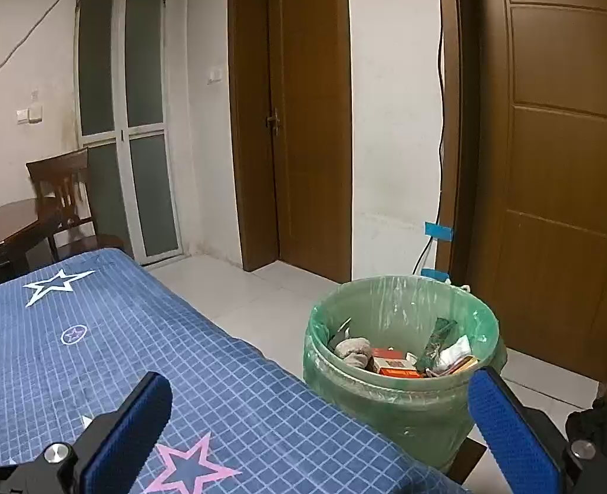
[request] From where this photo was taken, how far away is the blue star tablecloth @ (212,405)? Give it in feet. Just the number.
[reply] 1
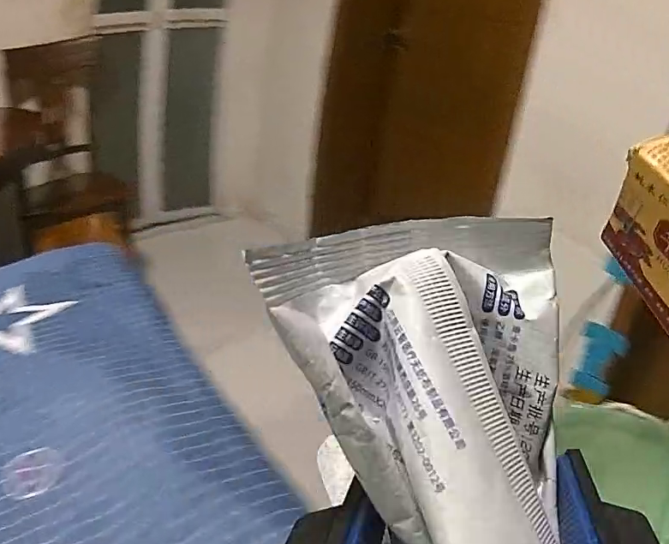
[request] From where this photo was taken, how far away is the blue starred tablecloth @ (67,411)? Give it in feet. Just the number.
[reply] 1
